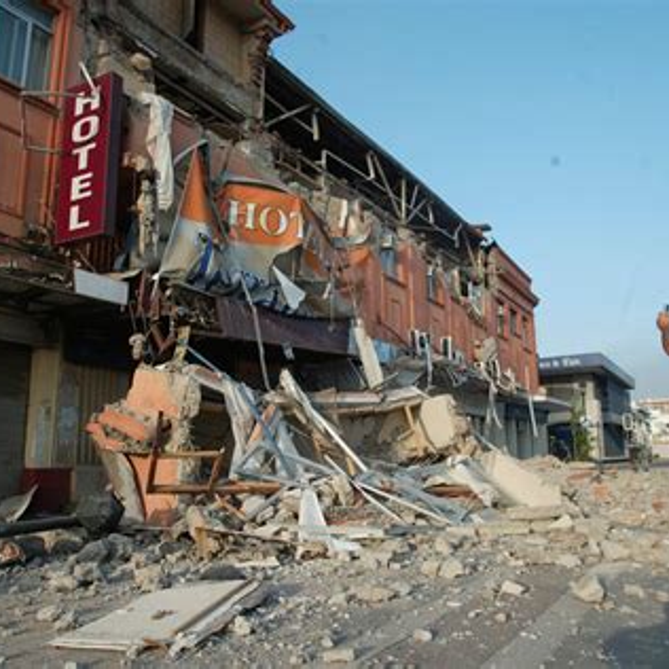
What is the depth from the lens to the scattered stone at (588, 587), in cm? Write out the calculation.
Opposite edges: (570, 588), (605, 588)
Real size across the view ≈ 23.1 cm
Apparent size = 605 - 570 = 35 px
Focal length ≈ 650 px
Distance = focal length * real size / apparent size = 650 * 23.1 / 35 = 429.0 cm
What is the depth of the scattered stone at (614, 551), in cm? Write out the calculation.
Opposite edges: (600, 548), (629, 555)
Real size across the view ≈ 27.7 cm
Apparent size = sqrt((629 - 600)^2 + (555 - 548)^2) = 30 px
Distance = focal length * real size / apparent size = 650 * 27.7 / 30 = 600.2 cm
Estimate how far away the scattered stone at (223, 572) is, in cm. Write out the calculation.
Opposite edges: (199, 575), (246, 575)
Real size across the view ≈ 35.0 cm
Apparent size = 246 - 199 = 47 px
Distance = focal length * real size / apparent size = 650 * 35.0 / 47 = 484.0 cm
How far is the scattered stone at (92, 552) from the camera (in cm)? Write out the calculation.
Opposite edges: (72, 558), (111, 549)
Real size across the view ≈ 34.8 cm
Apparent size = sqrt((111 - 72)^2 + (558 - 549)^2) = 40 px
Distance = focal length * real size / apparent size = 650 * 34.8 / 40 = 565.5 cm
